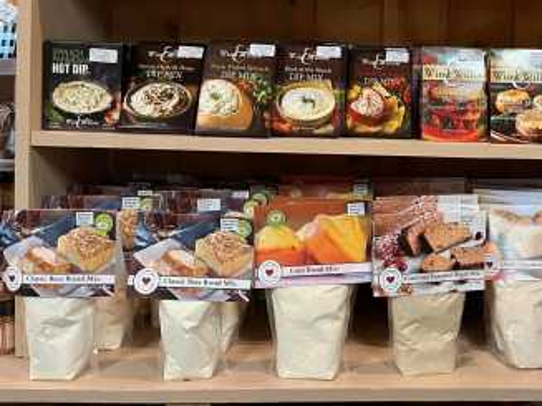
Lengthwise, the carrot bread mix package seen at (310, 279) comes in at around 0.27 meters.
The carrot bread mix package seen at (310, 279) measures 0.17 meters across.
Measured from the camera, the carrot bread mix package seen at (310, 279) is 1.68 meters away.
